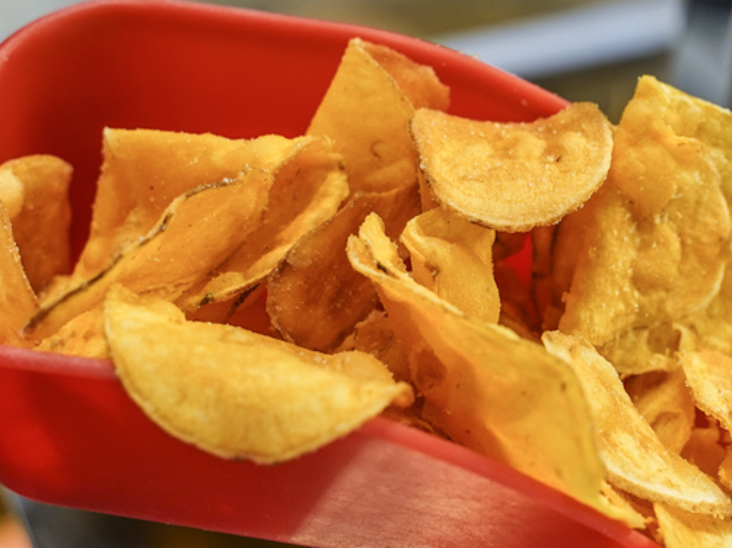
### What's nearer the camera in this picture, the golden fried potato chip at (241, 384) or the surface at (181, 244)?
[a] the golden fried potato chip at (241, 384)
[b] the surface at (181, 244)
[a]

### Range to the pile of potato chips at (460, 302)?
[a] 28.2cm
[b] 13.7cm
[a]

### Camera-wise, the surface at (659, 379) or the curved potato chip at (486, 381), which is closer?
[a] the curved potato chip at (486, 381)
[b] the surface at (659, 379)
[a]

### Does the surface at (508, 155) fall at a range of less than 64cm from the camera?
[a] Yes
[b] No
[a]

